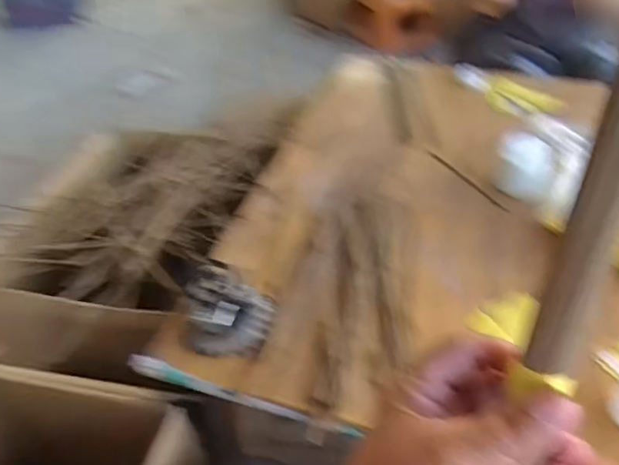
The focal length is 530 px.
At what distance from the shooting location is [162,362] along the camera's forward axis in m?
0.53

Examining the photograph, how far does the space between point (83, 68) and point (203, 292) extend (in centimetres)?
234.6

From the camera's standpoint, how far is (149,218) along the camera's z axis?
0.73 meters

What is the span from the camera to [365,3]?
2.19 m

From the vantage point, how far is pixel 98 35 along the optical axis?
251.1 cm

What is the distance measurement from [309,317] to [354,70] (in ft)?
2.09

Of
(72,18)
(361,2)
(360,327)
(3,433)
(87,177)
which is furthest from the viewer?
(72,18)

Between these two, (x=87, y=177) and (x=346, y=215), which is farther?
(x=87, y=177)

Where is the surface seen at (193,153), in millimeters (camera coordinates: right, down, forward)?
(-190, -130, 879)

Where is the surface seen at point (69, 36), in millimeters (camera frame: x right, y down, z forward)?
(-1084, -887, 2453)

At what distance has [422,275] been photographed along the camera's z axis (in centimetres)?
59.3

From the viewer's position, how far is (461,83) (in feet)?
3.12

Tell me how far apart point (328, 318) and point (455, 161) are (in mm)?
361

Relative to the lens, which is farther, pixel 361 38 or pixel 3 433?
pixel 361 38

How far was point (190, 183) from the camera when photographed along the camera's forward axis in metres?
0.80

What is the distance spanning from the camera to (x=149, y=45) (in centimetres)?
261.6

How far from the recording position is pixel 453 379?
22.9cm

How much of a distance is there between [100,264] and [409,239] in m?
0.37

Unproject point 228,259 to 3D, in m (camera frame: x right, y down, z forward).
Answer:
(-0.093, 0.032, 0.616)

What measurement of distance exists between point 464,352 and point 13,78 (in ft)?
8.56

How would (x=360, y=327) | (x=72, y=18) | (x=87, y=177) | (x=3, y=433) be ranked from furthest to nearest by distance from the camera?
(x=72, y=18) → (x=87, y=177) → (x=3, y=433) → (x=360, y=327)

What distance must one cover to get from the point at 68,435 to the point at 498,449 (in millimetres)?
625

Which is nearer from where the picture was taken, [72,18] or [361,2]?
[361,2]
